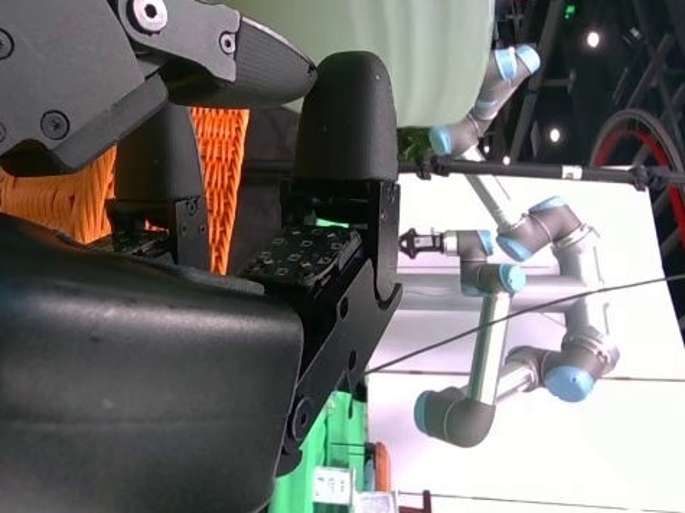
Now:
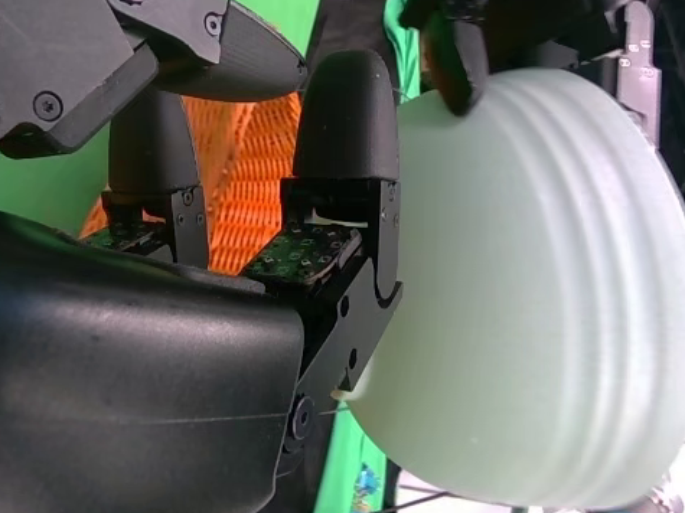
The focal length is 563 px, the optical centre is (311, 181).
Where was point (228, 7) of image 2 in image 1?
on the gripper
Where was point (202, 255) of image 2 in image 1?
on the gripper
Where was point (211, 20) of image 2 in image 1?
on the gripper
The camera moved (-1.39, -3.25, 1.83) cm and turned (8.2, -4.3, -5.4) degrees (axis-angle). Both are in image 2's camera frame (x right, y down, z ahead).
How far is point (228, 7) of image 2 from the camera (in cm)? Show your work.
Same point in image 1: it moves with the camera, so can't triangulate
Depth by eye: about 9.7 cm
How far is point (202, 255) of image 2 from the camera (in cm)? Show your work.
Same point in image 1: it moves with the camera, so can't triangulate
Depth by eye: about 15.0 cm
